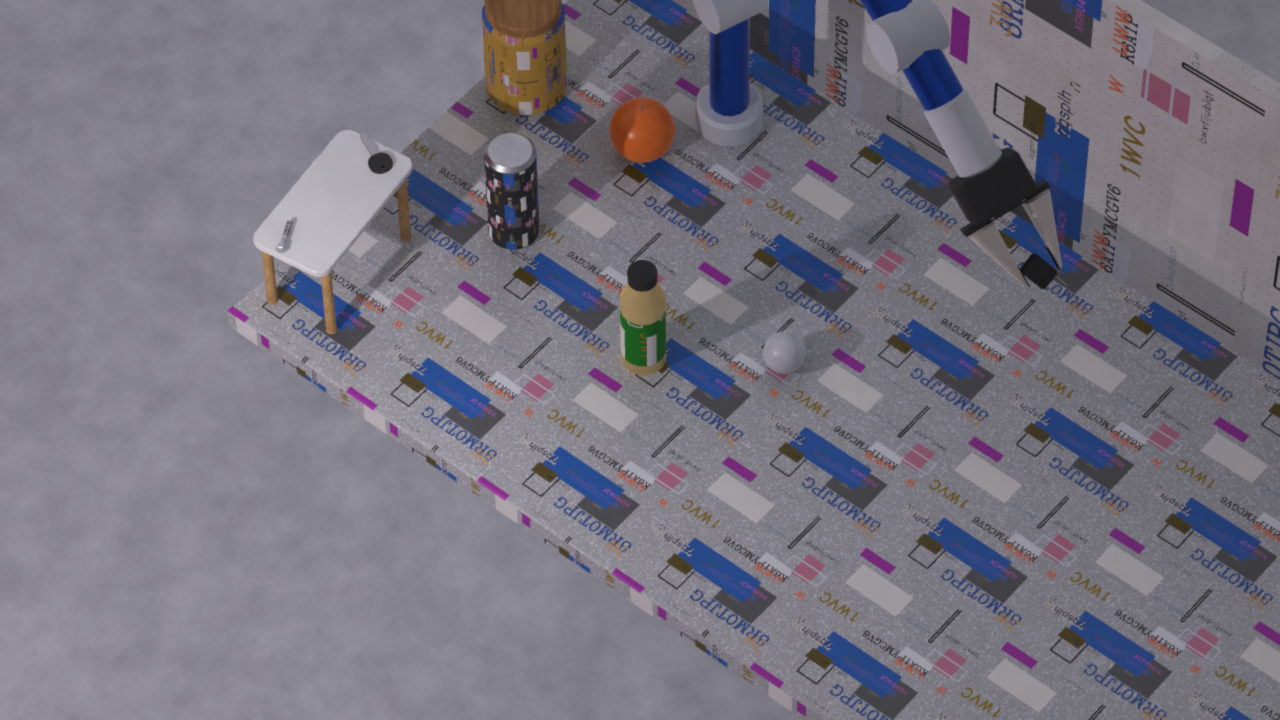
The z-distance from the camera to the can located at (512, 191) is 17.3 ft.
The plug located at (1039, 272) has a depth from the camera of 16.0 ft.
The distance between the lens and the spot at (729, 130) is 17.7 ft.
